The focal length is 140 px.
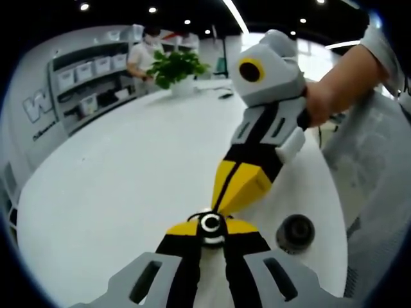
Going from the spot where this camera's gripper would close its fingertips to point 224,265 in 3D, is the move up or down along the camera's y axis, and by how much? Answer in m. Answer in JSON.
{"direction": "down", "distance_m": 0.043}

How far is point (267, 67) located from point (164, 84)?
710 mm

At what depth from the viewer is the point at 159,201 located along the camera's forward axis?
0.166 meters

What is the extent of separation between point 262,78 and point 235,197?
0.112m

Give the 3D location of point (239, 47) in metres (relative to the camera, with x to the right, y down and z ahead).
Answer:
(0.997, -3.594, 3.327)

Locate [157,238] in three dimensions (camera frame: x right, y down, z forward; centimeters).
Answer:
(-5.6, 9.0, 12.3)

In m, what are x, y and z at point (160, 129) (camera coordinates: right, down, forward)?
(-0.136, -0.077, 0.360)

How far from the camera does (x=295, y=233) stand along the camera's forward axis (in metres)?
0.096

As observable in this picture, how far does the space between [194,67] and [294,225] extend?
778 mm

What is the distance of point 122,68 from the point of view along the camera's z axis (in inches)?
59.97

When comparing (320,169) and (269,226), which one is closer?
(269,226)

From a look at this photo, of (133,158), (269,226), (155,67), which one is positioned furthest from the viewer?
(155,67)

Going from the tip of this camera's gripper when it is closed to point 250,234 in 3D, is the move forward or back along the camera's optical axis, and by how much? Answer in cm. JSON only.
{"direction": "back", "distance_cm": 4.1}

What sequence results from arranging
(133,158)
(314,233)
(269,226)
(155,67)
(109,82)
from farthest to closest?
(109,82)
(155,67)
(133,158)
(269,226)
(314,233)

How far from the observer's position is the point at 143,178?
0.203 meters

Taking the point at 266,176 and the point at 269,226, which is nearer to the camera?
the point at 266,176

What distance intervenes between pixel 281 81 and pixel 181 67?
26.95 inches

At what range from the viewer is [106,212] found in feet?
0.484

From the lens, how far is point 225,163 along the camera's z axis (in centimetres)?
12.9

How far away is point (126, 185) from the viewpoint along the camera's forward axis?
0.627 feet

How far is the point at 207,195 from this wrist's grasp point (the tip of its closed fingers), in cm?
5.6

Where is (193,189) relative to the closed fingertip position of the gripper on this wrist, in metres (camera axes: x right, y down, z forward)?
(-0.024, -0.016, 0.066)

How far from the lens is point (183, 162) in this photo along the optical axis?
0.753 ft

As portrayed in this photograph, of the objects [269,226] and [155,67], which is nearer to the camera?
[269,226]

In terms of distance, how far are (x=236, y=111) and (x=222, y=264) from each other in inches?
16.74

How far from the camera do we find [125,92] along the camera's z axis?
1.948 meters

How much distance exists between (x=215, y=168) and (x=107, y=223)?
0.606 ft
